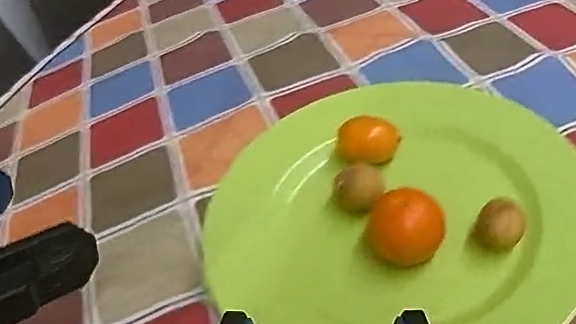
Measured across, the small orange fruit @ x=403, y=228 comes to 0.039 m.
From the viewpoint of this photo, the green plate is 0.287 m away.
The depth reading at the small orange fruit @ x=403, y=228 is 0.257 m.
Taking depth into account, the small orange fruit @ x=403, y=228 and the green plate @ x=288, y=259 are 0.068 m apart.
